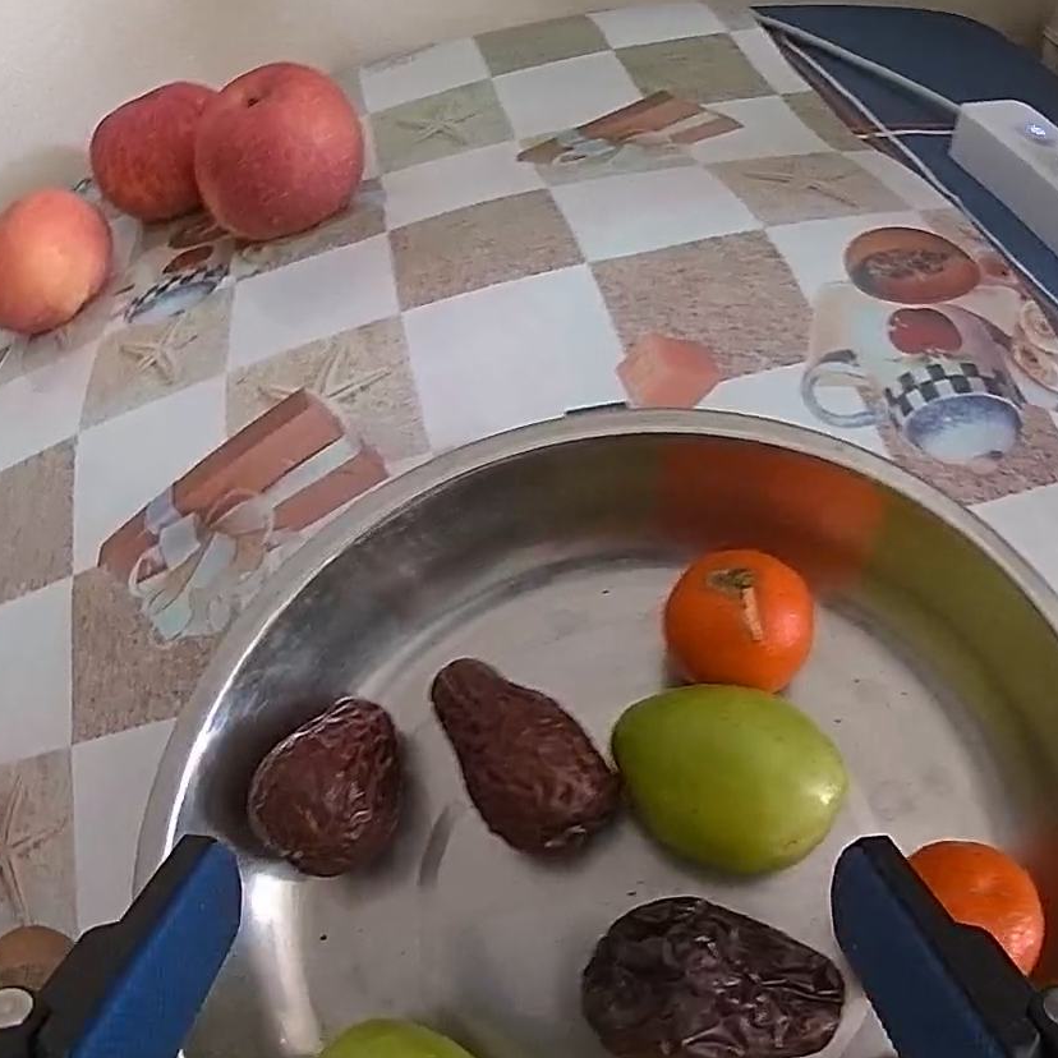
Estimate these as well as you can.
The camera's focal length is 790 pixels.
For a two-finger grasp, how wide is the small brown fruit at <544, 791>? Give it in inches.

1.1 inches

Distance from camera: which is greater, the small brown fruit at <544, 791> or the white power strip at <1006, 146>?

the white power strip

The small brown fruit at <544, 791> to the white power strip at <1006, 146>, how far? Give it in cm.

32.7 centimetres

